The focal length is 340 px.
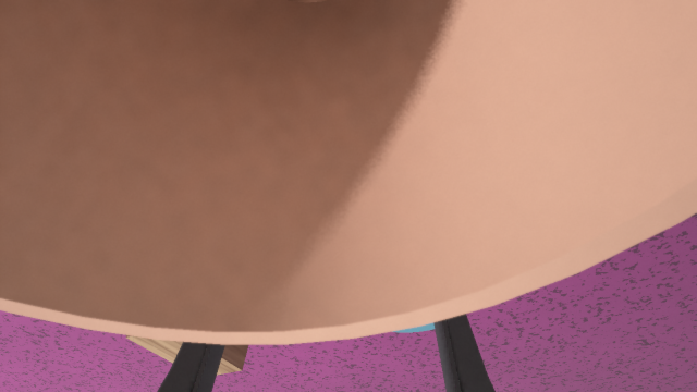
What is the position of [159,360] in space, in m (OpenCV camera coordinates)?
(-0.148, 0.130, 0.269)

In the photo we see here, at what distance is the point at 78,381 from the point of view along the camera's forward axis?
308 millimetres

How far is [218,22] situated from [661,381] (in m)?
0.37

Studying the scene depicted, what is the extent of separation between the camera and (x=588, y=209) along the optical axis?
26 millimetres

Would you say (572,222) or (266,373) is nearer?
(572,222)

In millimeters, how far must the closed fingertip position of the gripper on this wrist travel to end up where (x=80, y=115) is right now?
89

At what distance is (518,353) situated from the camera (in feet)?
0.78

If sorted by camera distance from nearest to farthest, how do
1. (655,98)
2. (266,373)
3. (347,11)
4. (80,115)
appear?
(655,98), (80,115), (347,11), (266,373)

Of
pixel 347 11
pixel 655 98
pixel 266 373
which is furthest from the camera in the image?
pixel 266 373

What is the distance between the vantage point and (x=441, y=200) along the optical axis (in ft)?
0.12

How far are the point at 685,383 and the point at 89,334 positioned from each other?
0.44 meters

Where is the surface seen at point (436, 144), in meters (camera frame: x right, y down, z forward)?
(0.011, -0.006, 0.043)

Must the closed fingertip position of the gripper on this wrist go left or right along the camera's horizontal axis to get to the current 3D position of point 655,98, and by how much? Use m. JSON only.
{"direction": "right", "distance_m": 0.027}

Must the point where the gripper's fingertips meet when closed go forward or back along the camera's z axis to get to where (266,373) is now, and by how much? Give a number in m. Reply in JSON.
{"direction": "forward", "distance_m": 0.164}

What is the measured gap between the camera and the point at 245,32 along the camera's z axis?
0.08 meters

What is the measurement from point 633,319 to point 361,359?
0.17 meters

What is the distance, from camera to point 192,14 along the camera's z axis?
0.235 ft

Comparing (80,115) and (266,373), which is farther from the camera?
(266,373)

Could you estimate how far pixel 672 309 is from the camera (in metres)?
0.19

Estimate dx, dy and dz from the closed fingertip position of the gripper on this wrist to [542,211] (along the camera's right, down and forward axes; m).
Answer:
(0.022, -0.037, -0.086)

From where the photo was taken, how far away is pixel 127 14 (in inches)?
2.37

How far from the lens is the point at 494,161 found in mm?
35

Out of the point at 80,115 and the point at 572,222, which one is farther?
the point at 80,115

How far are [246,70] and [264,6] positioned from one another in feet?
0.09

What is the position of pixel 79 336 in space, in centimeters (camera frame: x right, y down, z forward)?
(-19.3, 10.1, 24.6)

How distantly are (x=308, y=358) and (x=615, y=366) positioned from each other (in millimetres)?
220

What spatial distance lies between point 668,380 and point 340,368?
9.68 inches
